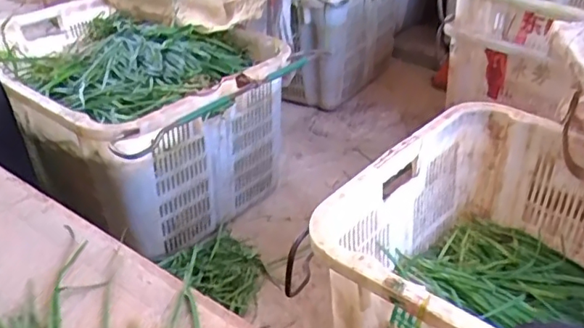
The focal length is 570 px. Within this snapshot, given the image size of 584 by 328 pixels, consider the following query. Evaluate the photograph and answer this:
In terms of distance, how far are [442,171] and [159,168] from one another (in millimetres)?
486

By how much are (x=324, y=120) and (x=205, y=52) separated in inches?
19.65

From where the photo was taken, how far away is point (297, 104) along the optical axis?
1625 mm

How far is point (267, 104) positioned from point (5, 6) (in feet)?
5.94

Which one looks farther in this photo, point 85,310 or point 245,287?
point 245,287

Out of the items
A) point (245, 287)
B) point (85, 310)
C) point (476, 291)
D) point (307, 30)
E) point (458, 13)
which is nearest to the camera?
point (85, 310)

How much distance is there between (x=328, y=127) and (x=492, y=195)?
64.6 centimetres

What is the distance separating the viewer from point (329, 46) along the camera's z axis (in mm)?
1500

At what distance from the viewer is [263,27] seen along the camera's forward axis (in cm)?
146.2

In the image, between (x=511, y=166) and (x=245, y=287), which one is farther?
(x=245, y=287)

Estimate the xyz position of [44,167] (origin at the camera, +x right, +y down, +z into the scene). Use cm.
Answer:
(-49.7, 0.8, 115.8)

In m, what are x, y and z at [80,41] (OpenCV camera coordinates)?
(-0.530, -0.308, 1.432)

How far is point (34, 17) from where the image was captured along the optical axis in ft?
4.42

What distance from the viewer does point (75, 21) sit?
1.41 meters

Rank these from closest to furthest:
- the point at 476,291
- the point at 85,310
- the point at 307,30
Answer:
the point at 85,310
the point at 476,291
the point at 307,30

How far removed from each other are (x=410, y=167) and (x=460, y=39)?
520 mm

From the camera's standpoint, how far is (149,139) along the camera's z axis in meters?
0.92

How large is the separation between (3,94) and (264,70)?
481mm

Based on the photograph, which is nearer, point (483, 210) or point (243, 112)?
point (483, 210)

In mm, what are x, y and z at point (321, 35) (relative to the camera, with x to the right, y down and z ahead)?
(76, -333, 1471)

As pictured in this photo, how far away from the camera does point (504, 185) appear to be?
976 mm

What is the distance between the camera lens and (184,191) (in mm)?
1077

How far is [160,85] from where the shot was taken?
108.5 cm
